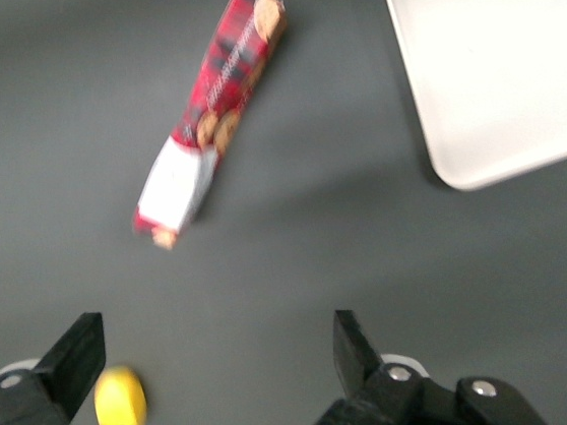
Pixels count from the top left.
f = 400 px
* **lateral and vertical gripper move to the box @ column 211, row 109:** 1.8 cm to the left, then 8.9 cm up
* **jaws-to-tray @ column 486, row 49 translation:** 25.4 cm to the right, then 14.9 cm up, then 25.3 cm forward
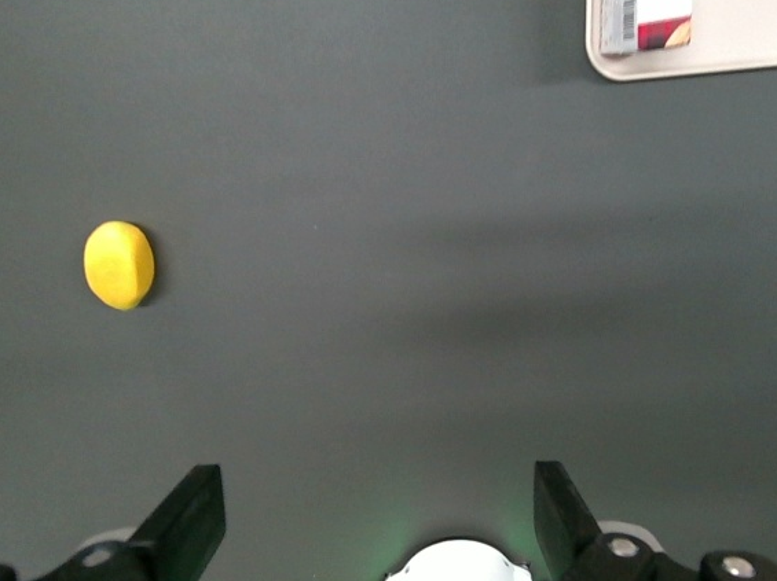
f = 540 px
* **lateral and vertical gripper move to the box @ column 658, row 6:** 19.9 cm to the right, then 22.8 cm up
